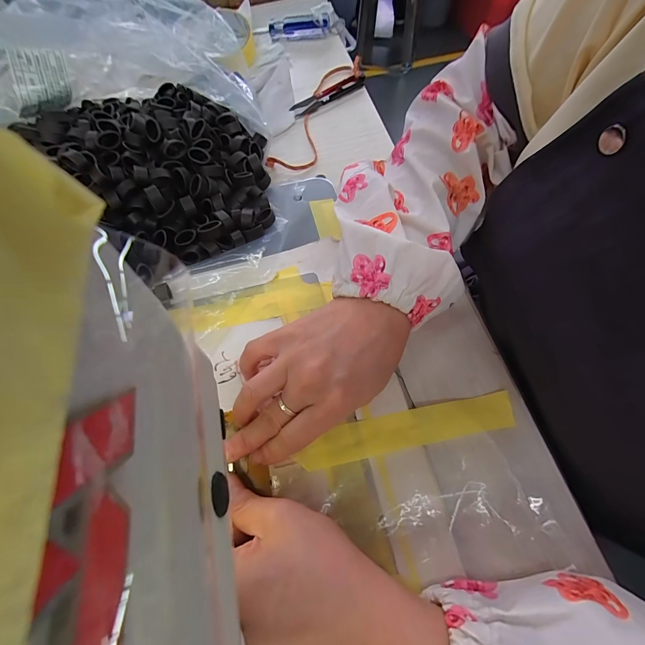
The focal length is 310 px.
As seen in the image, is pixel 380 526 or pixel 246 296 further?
pixel 246 296

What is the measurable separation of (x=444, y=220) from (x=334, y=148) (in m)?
0.204

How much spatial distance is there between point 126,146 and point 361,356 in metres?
0.281

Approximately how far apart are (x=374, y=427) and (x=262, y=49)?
1.722ft

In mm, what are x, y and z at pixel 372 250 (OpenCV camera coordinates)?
(30, -43, 186)

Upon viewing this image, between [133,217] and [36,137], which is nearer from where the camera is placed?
[133,217]

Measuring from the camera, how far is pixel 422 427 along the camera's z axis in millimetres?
213

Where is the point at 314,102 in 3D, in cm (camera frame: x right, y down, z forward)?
(-1.0, -27.0, 38.4)

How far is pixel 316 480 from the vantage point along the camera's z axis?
0.672ft

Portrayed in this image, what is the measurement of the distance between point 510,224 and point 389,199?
77mm

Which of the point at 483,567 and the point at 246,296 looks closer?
the point at 483,567

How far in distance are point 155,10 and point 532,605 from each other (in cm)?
60.7

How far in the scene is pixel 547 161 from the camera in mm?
172

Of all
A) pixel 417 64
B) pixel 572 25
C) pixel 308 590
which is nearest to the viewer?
pixel 308 590

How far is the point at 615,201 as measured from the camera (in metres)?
0.146

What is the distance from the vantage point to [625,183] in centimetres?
14.4

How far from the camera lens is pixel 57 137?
0.965 feet

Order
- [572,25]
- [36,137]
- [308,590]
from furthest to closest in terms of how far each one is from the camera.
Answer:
[36,137], [572,25], [308,590]

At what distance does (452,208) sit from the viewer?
0.230 metres

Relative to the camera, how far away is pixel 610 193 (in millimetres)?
148

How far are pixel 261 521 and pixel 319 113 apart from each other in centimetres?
42.1

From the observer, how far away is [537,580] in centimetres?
16.2

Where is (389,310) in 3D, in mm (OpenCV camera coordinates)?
(41, -8, 194)
